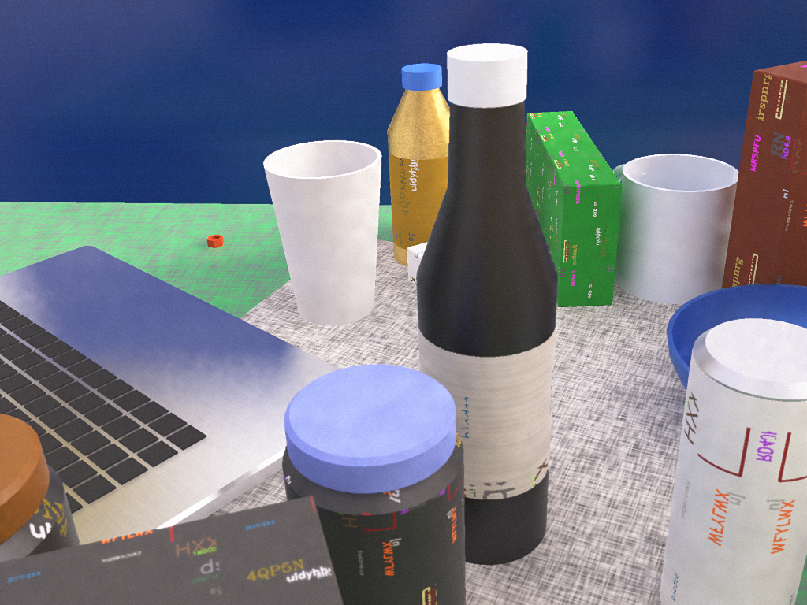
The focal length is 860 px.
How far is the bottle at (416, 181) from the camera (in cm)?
65.6
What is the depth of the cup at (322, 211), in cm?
62.0
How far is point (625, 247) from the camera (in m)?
0.629
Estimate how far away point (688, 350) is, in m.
0.518
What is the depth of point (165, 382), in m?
0.536
